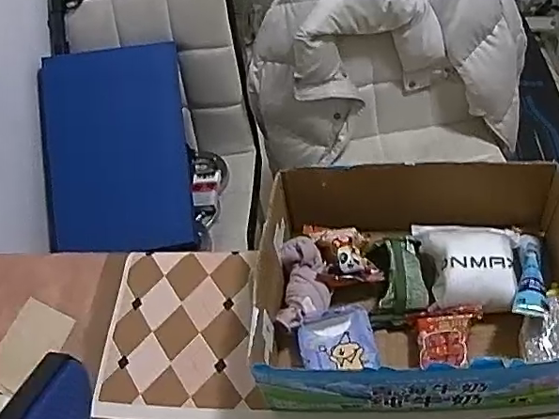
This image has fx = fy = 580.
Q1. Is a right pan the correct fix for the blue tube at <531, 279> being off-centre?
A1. Yes

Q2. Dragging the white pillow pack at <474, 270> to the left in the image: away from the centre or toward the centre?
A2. Toward the centre

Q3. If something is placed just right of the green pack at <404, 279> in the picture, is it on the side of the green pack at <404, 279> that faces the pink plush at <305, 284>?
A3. No

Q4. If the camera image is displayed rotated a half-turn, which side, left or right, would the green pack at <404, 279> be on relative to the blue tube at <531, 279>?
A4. Right

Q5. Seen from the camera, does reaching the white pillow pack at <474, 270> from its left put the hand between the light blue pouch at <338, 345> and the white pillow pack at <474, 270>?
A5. Yes

